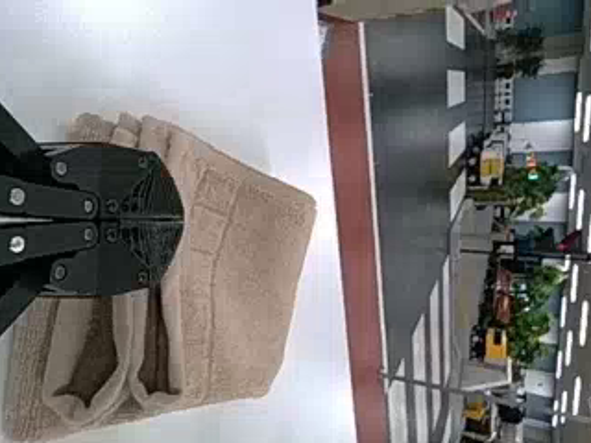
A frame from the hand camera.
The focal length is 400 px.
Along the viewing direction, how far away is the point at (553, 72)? Roughly 472.3 inches
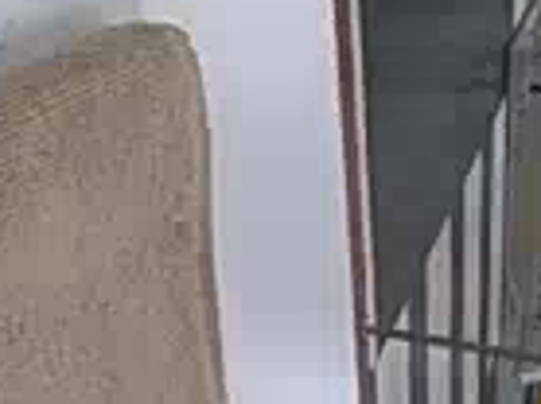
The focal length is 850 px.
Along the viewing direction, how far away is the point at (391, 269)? Roughly 155.2 inches
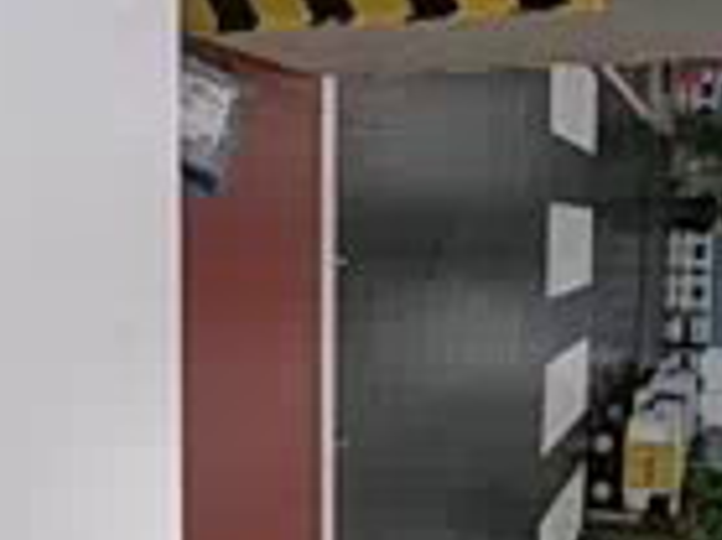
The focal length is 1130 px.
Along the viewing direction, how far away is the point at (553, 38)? Roughly 92.7 inches
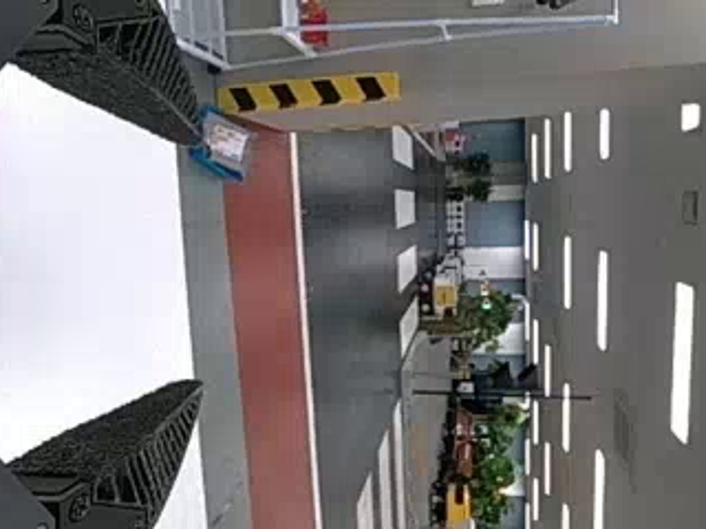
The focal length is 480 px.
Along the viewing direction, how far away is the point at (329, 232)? Roughly 150.1 inches
